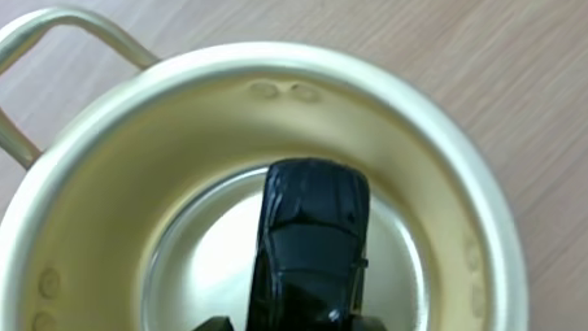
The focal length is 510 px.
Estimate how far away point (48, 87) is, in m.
0.246
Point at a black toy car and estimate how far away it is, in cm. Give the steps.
Pixel: (306, 255)
Edges: (251, 292), (360, 307)
Size in the image = √((360 - 251)² + (307 - 292)²) = 110 px
Real size ≈ 2.5 cm
Depth = focal length · real size / size in the image = 510 · 2.5 / 110 = 11.6 cm
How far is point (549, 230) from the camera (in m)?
0.223
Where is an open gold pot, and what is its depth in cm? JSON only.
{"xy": [490, 275], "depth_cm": 14.9}
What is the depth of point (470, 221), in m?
0.153
